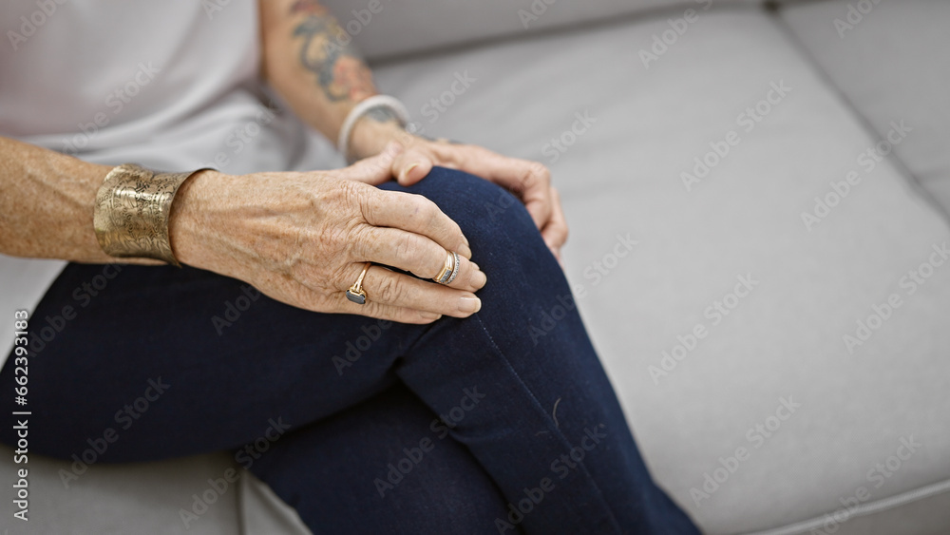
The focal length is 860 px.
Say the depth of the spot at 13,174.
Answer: 511 millimeters.
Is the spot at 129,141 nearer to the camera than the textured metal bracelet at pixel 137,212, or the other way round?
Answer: The textured metal bracelet at pixel 137,212.
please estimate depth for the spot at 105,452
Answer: 557 millimeters.
